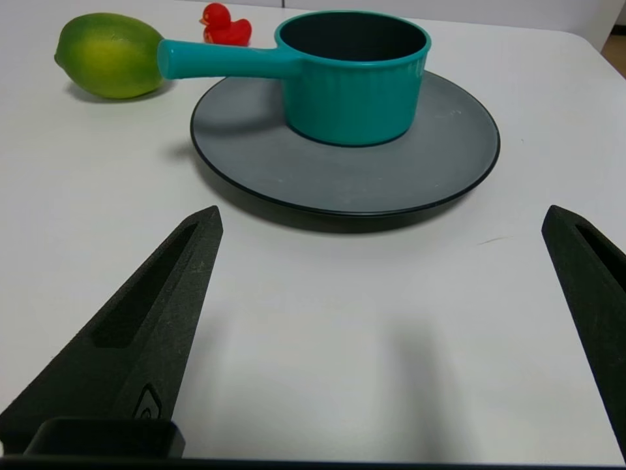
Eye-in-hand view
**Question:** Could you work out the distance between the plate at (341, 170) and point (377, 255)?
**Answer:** Roughly 0.077 metres.

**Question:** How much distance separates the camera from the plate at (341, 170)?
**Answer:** 0.291 metres or so.

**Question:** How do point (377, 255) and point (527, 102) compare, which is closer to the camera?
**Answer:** That's point (377, 255).

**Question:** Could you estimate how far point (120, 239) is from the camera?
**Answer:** 0.247 metres or so.

